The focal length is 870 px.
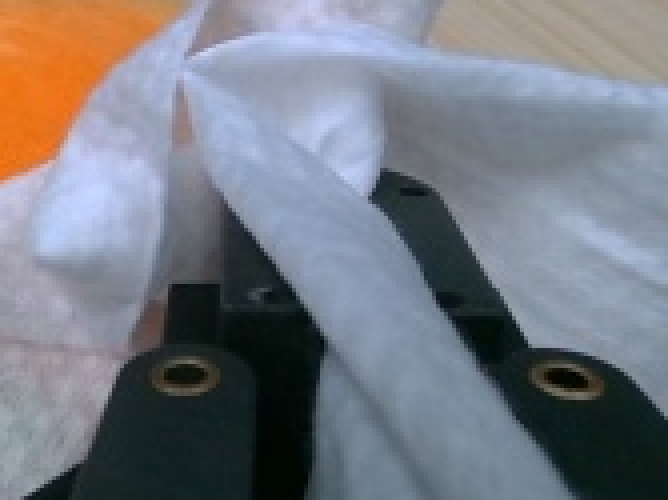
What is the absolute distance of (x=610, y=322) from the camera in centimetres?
12.8

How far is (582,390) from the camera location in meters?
0.074

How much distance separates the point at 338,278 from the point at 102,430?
0.026 metres

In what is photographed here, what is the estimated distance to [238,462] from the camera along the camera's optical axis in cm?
6.2

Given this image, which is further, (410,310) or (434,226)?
(434,226)

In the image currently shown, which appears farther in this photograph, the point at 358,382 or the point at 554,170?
the point at 554,170

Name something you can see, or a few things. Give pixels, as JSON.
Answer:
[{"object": "white wipe", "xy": [350, 190]}]

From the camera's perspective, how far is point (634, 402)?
0.071 m

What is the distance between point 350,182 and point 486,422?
0.052 metres

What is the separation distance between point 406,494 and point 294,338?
20 millimetres

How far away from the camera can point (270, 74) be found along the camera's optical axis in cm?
11.0

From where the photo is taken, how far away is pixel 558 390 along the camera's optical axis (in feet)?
0.240

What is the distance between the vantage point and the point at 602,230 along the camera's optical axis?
12.5 cm

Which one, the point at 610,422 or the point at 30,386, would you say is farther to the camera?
the point at 30,386

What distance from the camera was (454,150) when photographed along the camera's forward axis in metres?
0.124

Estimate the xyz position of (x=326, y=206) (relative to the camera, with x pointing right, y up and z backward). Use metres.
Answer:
(-0.001, 0.005, -0.092)

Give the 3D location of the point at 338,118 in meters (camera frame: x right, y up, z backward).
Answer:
(0.000, 0.018, -0.115)
